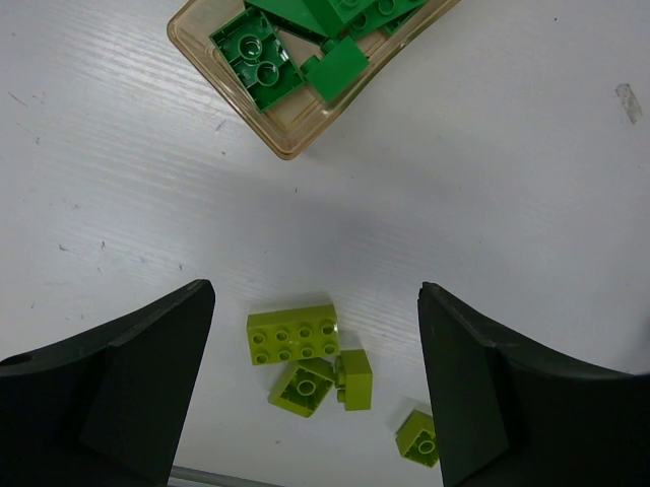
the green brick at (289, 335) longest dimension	6.1cm.
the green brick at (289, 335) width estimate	3.5cm.
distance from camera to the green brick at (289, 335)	27.6cm.
